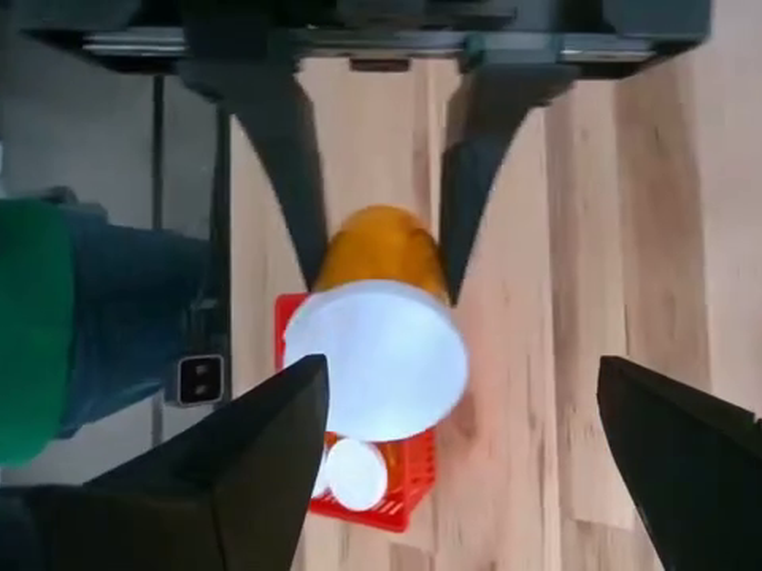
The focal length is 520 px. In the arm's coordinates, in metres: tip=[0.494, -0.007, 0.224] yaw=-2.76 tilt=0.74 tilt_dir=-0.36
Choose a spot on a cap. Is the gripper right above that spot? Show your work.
Cap: pixel (378, 360)
Where the gripper would land: (655, 358)
Error right in the picture ~ -0.024 m
Error up in the picture ~ 0.003 m
Picture right, in the arm's axes = (cos(yaw), sin(yaw)) = (cos(-2.76), sin(-2.76)) = (-0.928, -0.372)
Picture up, in the arm's axes = (-sin(yaw), cos(yaw)) = (0.372, -0.928)
Move = error right * picture right + error up * picture up = -0.024 * (-0.928, -0.372) + 0.003 * (0.372, -0.928) = (0.023, 0.006) m
Target = tip + move = (0.494, -0.007) + (0.023, 0.006) = (0.517, -0.001) m
Distance to move = sqrt(0.023**2 + 0.006**2) = 0.024 m
Lined up (within 0.02 m)? 0.024 >= 0.02, so no
